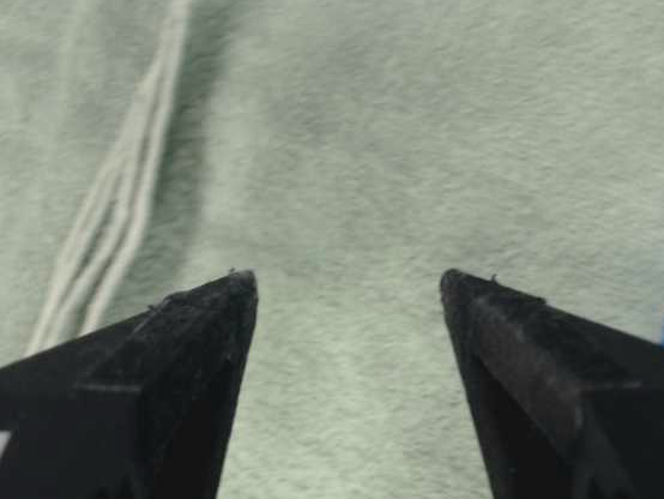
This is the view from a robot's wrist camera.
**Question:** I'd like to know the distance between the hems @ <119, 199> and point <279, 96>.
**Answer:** Around 2.3 inches, point to point.

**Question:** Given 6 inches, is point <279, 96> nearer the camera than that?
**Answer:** No.

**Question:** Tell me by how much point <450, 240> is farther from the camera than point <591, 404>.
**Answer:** Looks like 5.6 inches.

